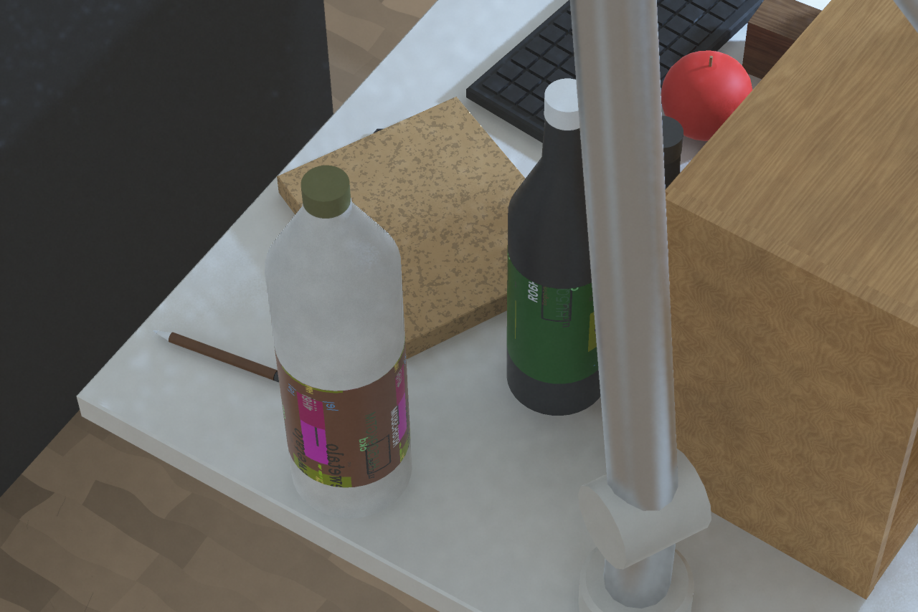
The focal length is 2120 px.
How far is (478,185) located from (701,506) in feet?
1.390

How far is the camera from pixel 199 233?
7.994 ft

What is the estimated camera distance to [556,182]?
1.404m

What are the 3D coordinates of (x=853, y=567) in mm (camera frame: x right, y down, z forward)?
(271, 179, 1456)

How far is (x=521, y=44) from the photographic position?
5.895ft

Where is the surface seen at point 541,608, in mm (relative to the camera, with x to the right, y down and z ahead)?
(57, 210, 1473)

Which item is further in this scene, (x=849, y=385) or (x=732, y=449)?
(x=732, y=449)

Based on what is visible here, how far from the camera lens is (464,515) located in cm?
152.1

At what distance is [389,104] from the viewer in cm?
177.4

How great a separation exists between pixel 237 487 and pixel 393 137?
1.112 feet

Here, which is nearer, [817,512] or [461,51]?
[817,512]

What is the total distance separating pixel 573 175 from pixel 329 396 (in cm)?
21.8

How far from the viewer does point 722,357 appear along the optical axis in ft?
4.542

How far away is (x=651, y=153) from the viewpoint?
3.794ft

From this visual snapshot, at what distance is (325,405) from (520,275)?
0.166 meters

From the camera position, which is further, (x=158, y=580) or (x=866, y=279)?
(x=158, y=580)

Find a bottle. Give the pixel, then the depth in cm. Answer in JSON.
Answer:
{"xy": [552, 272], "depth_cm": 144.4}

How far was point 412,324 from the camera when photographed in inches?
63.07
